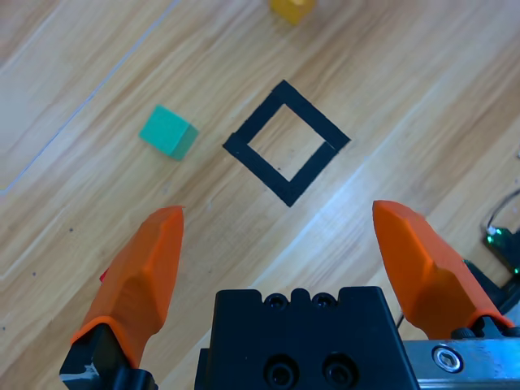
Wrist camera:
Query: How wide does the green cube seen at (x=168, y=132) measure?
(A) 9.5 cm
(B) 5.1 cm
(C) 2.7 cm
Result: B
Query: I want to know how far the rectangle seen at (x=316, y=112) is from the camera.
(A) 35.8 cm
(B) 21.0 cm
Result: A
